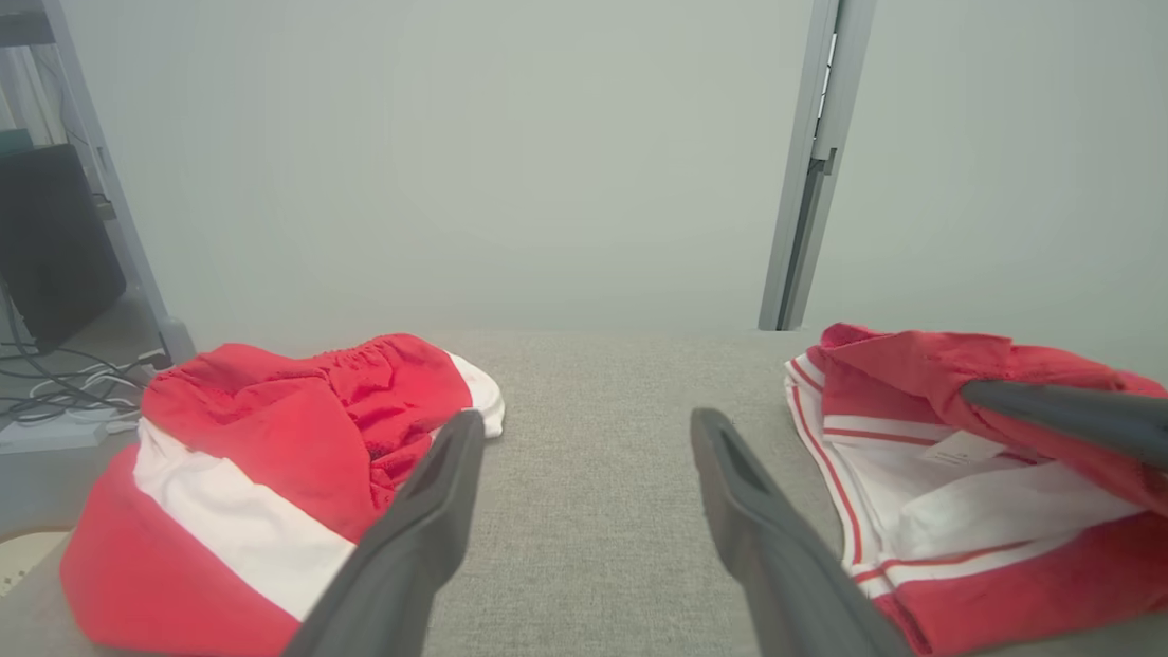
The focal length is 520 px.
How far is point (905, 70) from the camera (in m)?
0.630
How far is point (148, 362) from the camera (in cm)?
116.5
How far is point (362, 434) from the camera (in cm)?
28.9
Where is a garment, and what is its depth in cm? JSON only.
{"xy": [232, 509], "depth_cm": 23.2}
